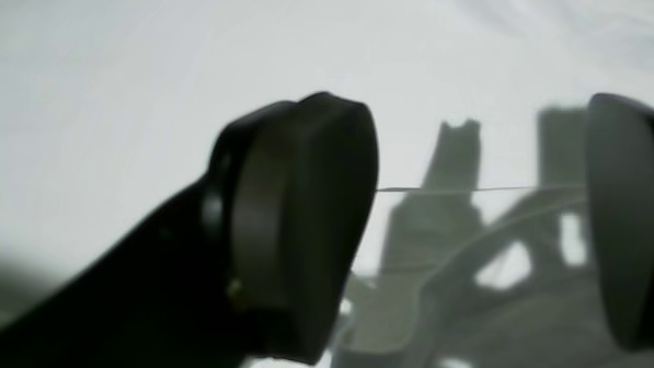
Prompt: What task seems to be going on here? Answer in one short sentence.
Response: The robot seems to be reaching towards a pale, smooth surface that may be cloth, though the exact task isn't clear.

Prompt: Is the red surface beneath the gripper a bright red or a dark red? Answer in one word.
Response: White

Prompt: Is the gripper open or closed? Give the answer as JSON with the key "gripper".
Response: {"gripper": "open"}

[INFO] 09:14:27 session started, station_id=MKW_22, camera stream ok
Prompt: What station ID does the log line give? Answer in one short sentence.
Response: The station ID is MKW_22.

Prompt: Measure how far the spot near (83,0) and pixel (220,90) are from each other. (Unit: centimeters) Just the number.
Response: 7.7

